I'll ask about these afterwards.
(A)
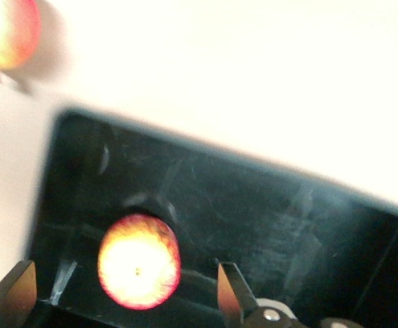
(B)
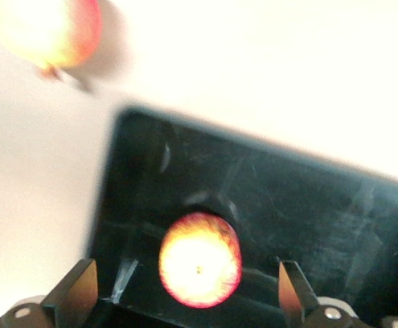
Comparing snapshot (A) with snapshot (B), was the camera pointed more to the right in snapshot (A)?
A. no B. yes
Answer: B. yes
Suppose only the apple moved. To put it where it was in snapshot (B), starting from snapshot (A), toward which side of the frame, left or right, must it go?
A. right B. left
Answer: A. right
